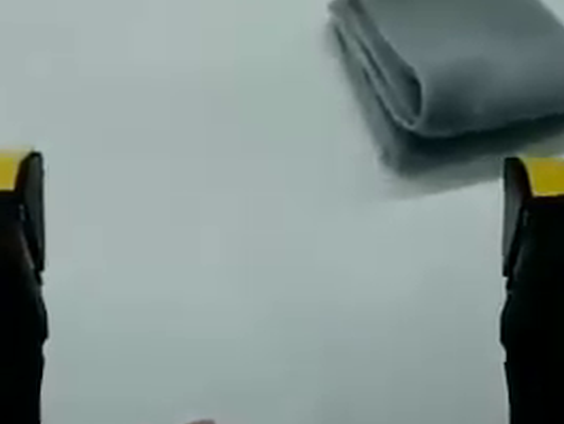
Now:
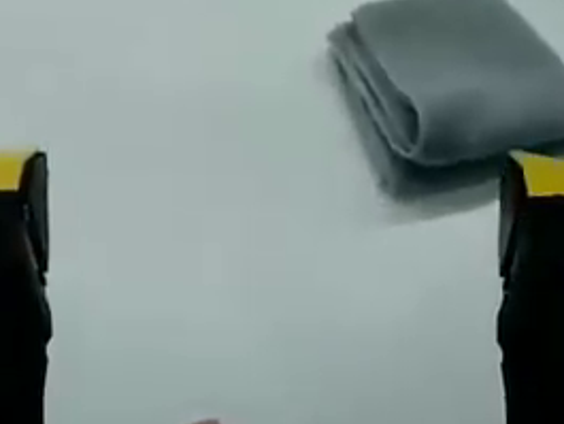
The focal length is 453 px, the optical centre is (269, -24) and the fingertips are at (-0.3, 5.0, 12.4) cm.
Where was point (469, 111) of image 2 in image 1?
[473, 81]
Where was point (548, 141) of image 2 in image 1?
[553, 113]
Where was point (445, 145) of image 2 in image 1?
[450, 116]
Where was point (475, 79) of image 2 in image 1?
[478, 48]
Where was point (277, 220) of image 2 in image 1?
[278, 198]
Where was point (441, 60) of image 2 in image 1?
[444, 28]
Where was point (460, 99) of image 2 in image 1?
[464, 68]
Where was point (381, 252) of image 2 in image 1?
[383, 232]
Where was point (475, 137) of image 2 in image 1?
[480, 107]
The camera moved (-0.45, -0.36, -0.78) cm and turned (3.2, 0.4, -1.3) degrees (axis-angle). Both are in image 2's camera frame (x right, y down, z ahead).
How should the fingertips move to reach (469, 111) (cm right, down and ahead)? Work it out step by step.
Same point in image 1: (473, 81)
Lens distortion: too large to triangulate
Estimated depth ≈ 25.3 cm
Right of the camera ≈ 12.5 cm
Down from the camera ≈ 8.4 cm
From the fingertips = (right, down, depth) − fingertips = (12.5, 8.4, 25.3) − (-0.3, 5.0, 12.4) = (12.8, 3.4, 12.9) cm
Between the fingers? no
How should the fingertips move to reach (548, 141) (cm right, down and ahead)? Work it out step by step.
Same point in image 1: (553, 113)
Lens distortion: too large to triangulate
Estimated depth ≈ 25.3 cm
Right of the camera ≈ 19.2 cm
Down from the camera ≈ 11.4 cm
From the fingertips = (right, down, depth) − fingertips = (19.2, 11.4, 25.3) − (-0.3, 5.0, 12.4) = (19.5, 6.4, 12.9) cm
Between the fingers? no
